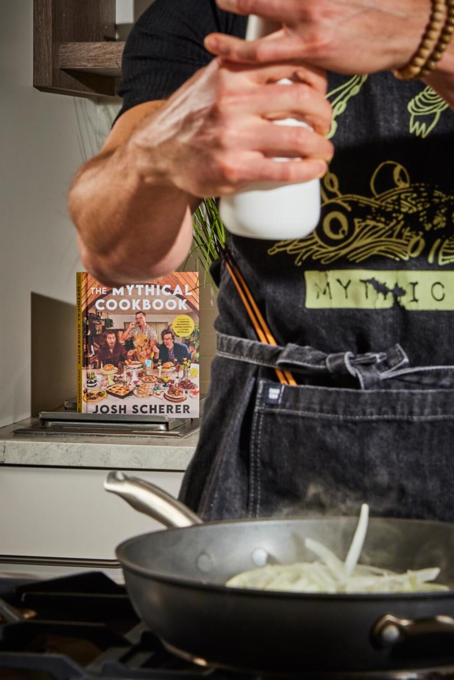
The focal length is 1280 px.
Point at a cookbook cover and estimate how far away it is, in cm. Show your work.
Position in the image: (139, 346)
Endpoints: (136, 414), (142, 282)
Size in the image = √((142 - 136)² + (414 - 282)²) = 132 px
Physical size ≈ 24.6 cm
Distance from the camera = focal length × physical size / size in the image = 1280 × 24.6 / 132 = 238.5 cm
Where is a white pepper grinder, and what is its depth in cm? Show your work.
Position in the image: (278, 198)
Endpoints: (262, 19), (274, 239)
Size in the image = √((274 - 262)² + (239 - 19)²) = 220 px
Physical size ≈ 17.4 cm
Distance from the camera = focal length × physical size / size in the image = 1280 × 17.4 / 220 = 101.2 cm
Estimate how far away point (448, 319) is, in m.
1.225
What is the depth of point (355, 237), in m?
1.251
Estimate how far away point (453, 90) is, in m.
1.107
